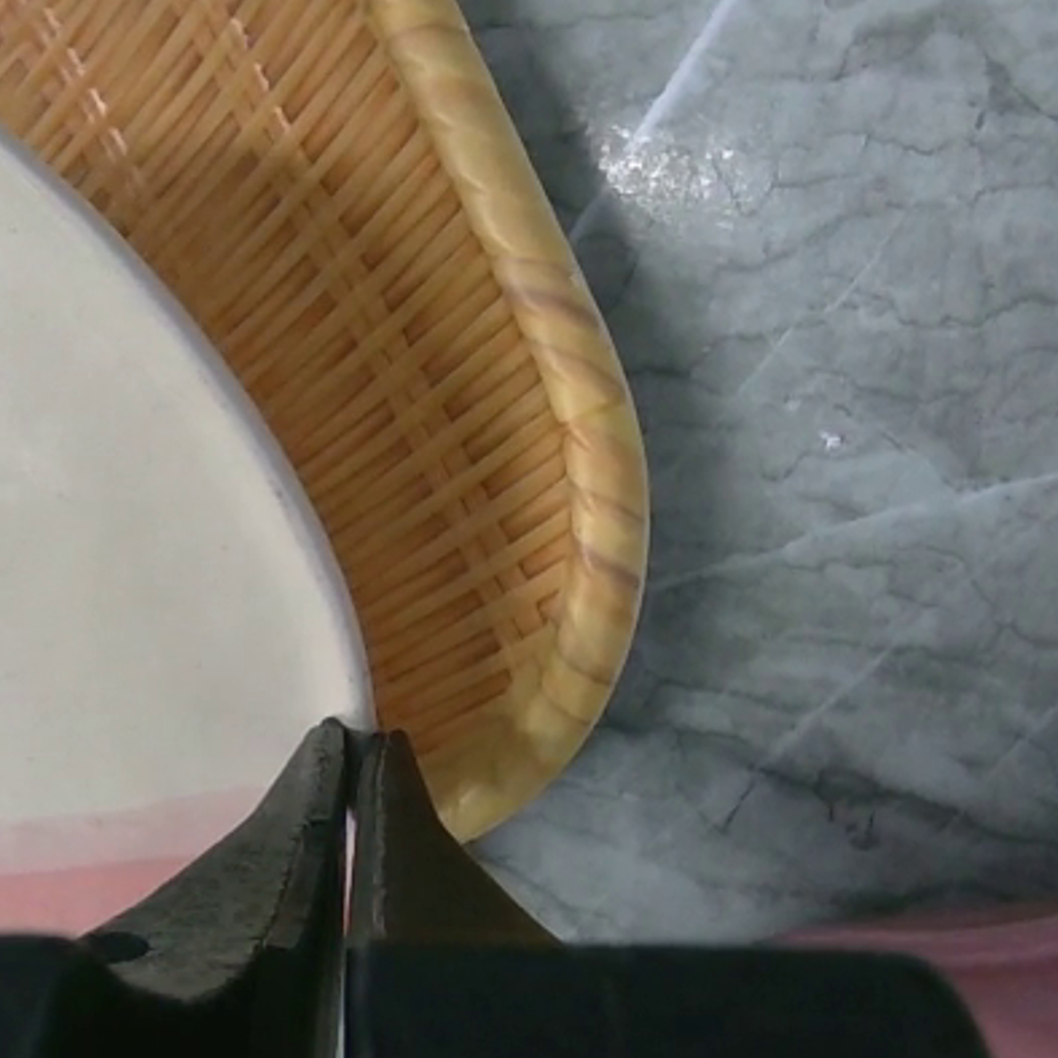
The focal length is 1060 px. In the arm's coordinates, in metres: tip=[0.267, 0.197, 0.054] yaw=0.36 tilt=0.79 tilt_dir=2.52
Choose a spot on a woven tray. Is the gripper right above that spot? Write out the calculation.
Woven tray: at (299, 146)
Going straight down, the gripper lands at: (424, 713)
Gap right in the picture ≈ -0.020 m
Gap up in the picture ≈ 0.085 m
Picture right, in the arm's axes = (cos(yaw), sin(yaw)) = (cos(0.36), sin(0.36)) = (0.936, 0.352)
Picture up, in the arm's axes = (-sin(yaw), cos(yaw)) = (-0.352, 0.936)
Move = gap right · picture right + gap up · picture up = -0.020 · (0.936, 0.352) + 0.085 · (-0.352, 0.936) = (-0.049, 0.073) m
New position = tip + move = (0.267, 0.197) + (-0.049, 0.073) = (0.218, 0.270) m
Length of the move = √((-0.049)² + 0.073²) = 0.088 m
Lined up (within 0.02 m)? 0.088 ≥ 0.02, so no
